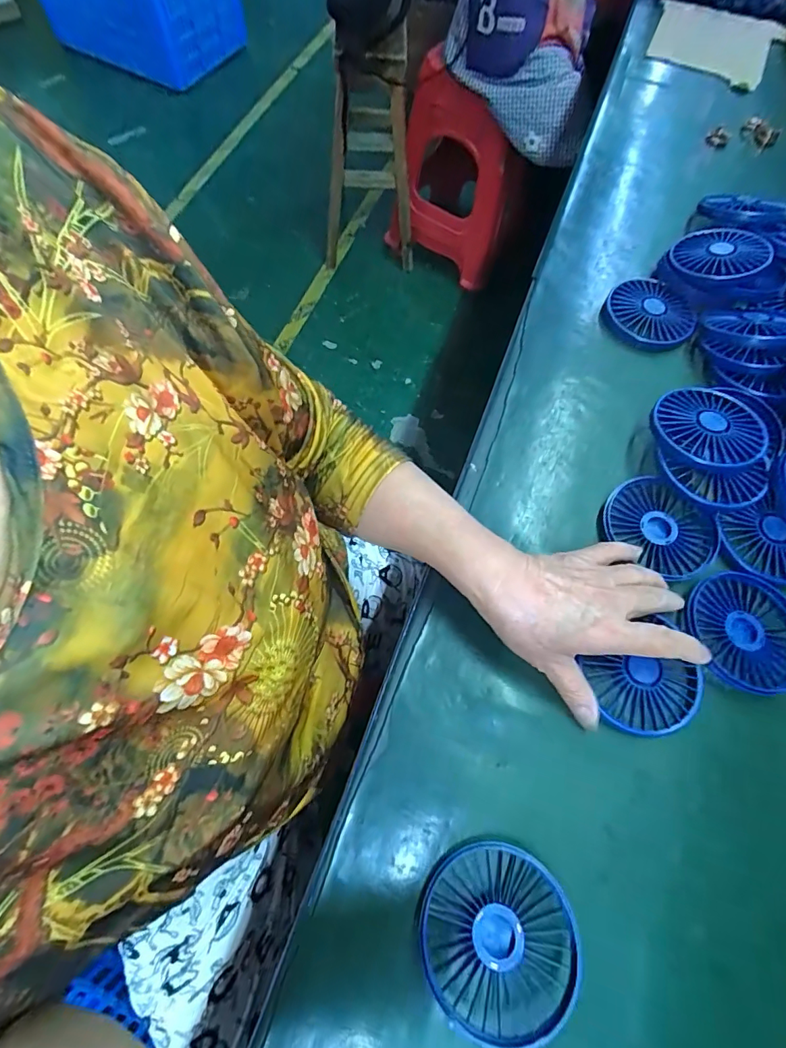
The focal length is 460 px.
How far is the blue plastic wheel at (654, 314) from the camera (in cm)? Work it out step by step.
Endpoints: (599, 315), (696, 315)
Physical size ~ 9.9 cm
Size in pixels = 696 - 599 = 97 px
Depth = focal length * physical size / size in pixels = 460 * 9.9 / 97 = 46.9 cm
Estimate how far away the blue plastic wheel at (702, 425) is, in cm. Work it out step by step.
Endpoints: (651, 411), (768, 450)
Physical size ~ 10.4 cm
Size in pixels = sqrt((768 - 651)**2 + (450 - 411)**2) = 123 px
Depth = focal length * physical size / size in pixels = 460 * 10.4 / 123 = 38.9 cm
